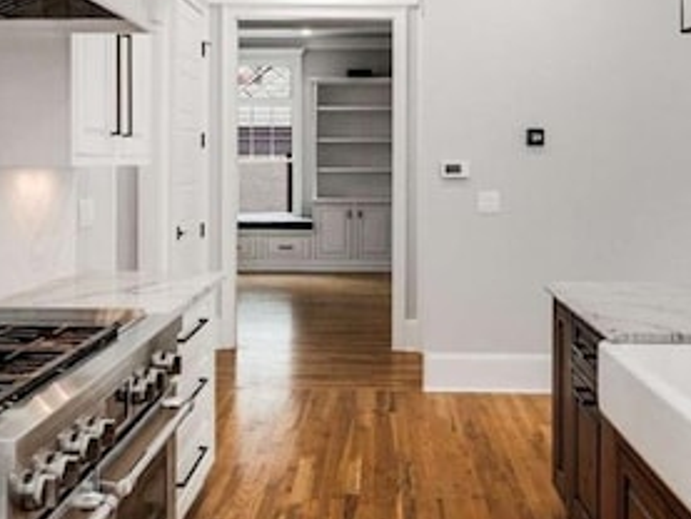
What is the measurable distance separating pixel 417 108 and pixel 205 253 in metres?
1.69

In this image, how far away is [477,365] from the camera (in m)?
5.10

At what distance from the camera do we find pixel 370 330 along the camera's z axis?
6.91 meters

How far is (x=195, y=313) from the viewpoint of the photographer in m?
3.13

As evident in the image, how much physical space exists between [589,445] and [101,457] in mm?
1544

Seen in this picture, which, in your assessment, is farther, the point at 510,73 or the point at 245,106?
the point at 245,106

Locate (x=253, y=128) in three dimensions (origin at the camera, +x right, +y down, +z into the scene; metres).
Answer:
(-1.12, -1.61, 10.55)

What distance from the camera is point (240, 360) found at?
5.92 metres

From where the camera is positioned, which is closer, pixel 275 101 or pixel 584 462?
pixel 584 462

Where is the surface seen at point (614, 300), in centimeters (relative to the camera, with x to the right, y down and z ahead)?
(90, 13, 292)

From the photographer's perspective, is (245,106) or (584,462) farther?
(245,106)

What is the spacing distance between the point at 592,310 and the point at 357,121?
7.92m

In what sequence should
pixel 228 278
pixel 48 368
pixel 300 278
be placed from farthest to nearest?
1. pixel 300 278
2. pixel 228 278
3. pixel 48 368

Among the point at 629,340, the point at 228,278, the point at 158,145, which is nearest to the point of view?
the point at 629,340

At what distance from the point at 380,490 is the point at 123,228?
188cm

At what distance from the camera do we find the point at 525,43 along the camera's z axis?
4.88m

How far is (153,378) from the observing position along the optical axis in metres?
2.22

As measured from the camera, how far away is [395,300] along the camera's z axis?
614cm

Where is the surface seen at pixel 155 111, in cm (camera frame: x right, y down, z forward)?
(-98, -78, 448)

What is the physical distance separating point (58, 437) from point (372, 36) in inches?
348

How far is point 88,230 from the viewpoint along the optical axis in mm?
3660

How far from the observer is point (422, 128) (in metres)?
5.05

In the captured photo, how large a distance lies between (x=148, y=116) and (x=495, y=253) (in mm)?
2427
